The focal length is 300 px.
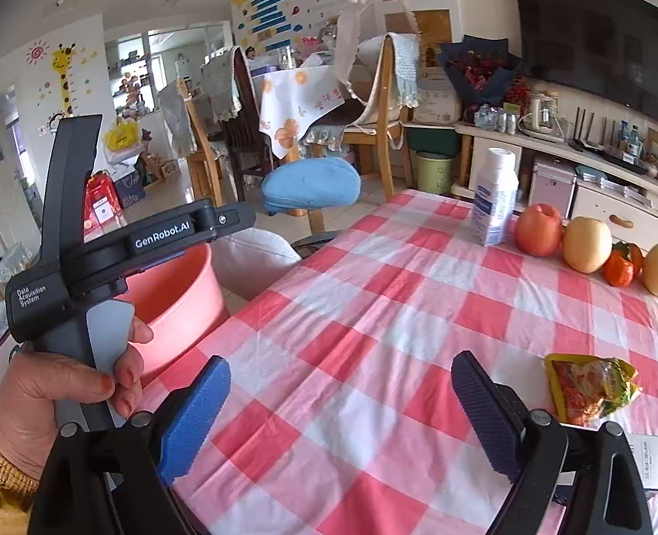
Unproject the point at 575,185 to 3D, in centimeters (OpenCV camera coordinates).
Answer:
(111.9, -39.0, 94.9)

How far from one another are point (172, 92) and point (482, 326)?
1853 mm

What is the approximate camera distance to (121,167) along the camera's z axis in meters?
2.400

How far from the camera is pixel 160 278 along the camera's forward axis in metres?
0.410

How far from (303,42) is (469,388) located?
179.0 centimetres

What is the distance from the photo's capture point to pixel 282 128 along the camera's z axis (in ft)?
4.168

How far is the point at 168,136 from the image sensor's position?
2952mm

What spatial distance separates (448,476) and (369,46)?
65.77 inches

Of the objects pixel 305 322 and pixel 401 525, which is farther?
pixel 305 322

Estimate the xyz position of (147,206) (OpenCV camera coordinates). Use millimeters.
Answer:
(-1715, -583, 2351)

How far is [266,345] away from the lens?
0.281 metres

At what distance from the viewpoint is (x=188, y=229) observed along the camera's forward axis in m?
0.125

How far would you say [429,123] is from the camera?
1.376 meters

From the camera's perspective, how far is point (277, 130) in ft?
4.152

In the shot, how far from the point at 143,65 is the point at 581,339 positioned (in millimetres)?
4774

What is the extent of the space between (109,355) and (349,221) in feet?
4.541

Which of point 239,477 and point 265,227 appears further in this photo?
point 265,227

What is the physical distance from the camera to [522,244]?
348 mm

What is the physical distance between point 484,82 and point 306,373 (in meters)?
1.442

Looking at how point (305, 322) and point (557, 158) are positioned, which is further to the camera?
point (557, 158)

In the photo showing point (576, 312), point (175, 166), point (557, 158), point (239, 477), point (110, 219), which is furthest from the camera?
point (175, 166)

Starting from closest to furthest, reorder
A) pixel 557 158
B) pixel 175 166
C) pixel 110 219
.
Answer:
pixel 557 158 → pixel 110 219 → pixel 175 166

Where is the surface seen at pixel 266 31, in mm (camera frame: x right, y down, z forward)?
(-549, -1994, 1843)
